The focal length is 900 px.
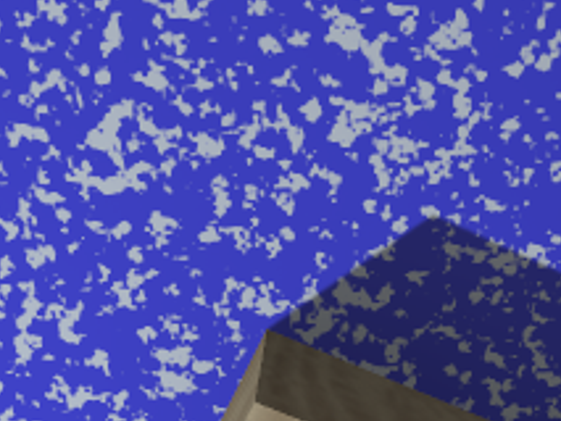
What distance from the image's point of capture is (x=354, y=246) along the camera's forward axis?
0.600 ft

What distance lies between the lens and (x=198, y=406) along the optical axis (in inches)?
7.82

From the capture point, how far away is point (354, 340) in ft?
0.63

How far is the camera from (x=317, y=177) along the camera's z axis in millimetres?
178

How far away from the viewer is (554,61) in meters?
0.17

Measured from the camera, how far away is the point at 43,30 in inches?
6.76

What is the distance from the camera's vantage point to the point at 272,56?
170 millimetres

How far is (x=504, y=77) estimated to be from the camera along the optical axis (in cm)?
16.9

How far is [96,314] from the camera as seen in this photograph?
19.2 cm
